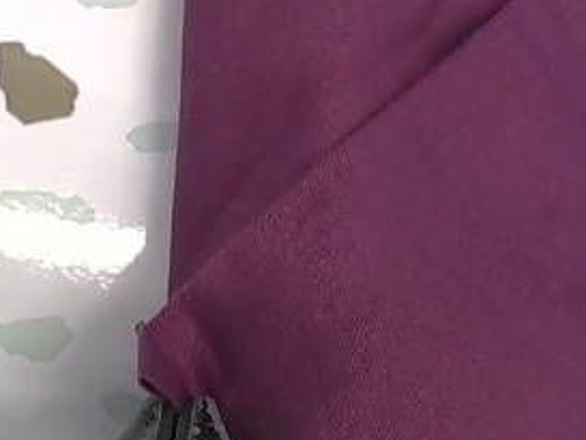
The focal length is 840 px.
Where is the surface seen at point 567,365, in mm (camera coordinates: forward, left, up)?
(208, -67, -36)

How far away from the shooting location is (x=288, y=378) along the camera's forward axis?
184mm

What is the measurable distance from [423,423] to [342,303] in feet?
0.113

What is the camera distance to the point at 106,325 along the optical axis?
177 mm

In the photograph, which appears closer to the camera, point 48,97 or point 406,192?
point 48,97

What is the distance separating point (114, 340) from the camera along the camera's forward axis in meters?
0.178

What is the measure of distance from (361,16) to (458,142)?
0.038 metres

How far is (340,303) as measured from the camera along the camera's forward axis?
190 mm

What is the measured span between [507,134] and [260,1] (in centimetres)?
6.8

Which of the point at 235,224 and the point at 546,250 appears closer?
the point at 235,224

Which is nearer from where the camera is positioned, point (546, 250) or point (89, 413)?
point (89, 413)

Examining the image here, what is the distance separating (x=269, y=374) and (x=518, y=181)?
7.8cm

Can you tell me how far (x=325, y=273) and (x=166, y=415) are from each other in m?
0.068

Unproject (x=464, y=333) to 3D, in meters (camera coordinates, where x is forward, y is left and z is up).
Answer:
(0.200, -0.040, -0.027)

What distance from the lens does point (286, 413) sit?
18.3 cm

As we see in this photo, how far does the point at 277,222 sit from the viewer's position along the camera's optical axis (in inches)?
7.35

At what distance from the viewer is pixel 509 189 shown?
207 millimetres

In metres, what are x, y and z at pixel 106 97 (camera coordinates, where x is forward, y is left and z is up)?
(0.182, 0.041, 0.026)

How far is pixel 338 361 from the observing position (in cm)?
18.9

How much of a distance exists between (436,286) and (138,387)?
7.3cm

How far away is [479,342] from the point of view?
201 mm
